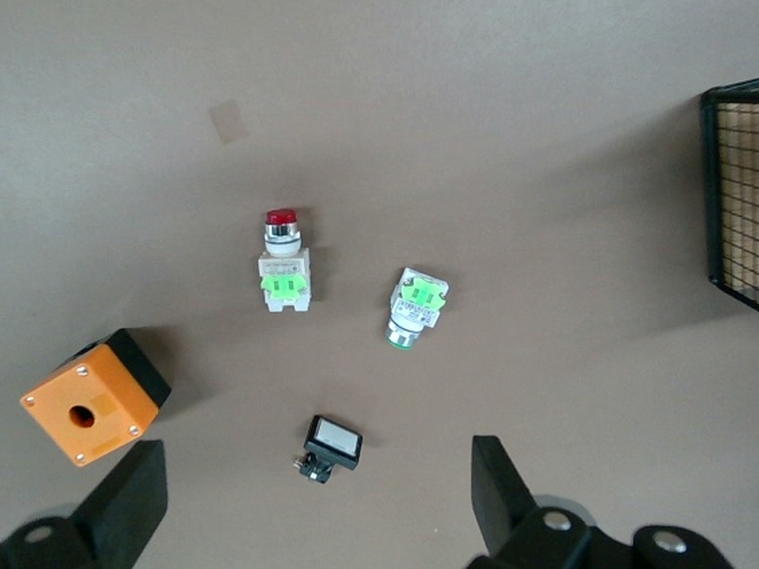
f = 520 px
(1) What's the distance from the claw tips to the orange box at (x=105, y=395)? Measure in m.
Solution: 0.31 m
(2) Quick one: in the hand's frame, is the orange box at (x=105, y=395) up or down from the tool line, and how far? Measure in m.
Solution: 0.07 m down
